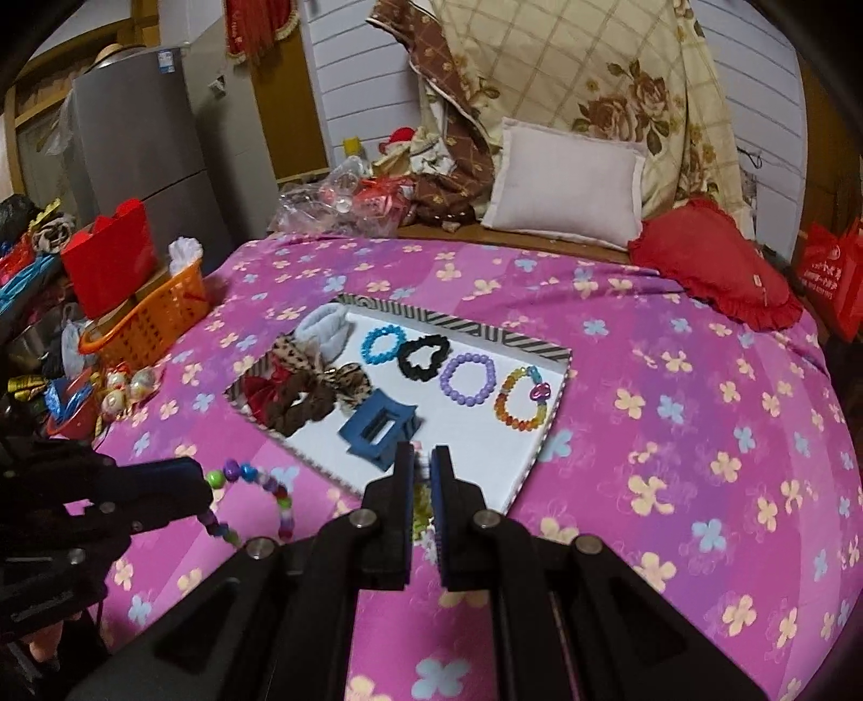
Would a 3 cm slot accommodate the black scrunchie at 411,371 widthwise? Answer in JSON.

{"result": false}

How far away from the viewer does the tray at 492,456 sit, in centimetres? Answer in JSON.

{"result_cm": 28.3}

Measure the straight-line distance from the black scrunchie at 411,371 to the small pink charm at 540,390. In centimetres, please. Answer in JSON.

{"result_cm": 14.0}

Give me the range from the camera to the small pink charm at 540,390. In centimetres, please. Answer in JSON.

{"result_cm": 32.1}

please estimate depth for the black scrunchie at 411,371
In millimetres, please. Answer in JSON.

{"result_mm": 363}

